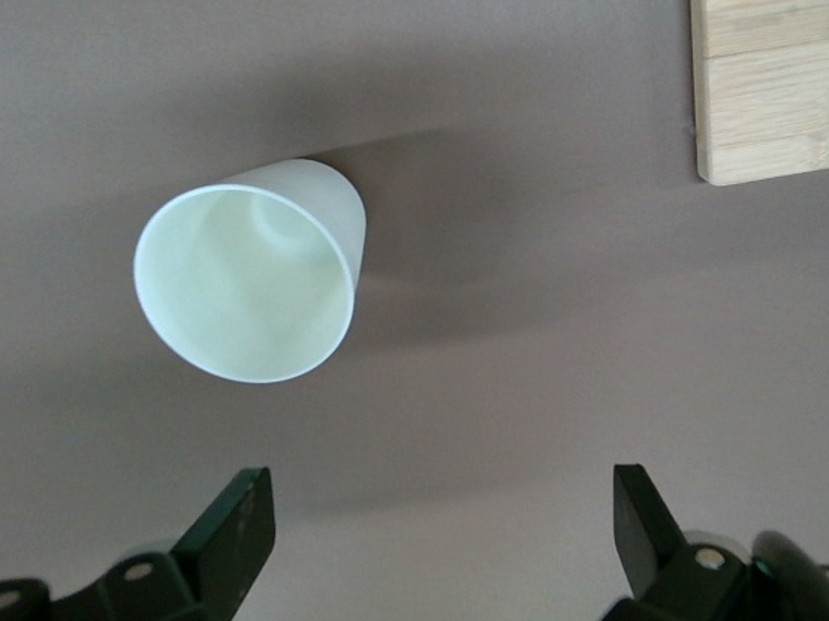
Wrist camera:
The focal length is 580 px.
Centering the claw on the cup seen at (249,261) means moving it 93 mm left and 50 mm up.
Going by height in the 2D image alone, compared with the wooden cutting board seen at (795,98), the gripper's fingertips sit lower.
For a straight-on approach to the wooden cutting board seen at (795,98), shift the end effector 142 mm right and 119 mm up.
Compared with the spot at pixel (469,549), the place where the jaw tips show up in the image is higher.
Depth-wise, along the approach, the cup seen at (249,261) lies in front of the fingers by 104 mm.
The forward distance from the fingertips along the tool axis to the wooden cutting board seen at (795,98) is 88 mm.
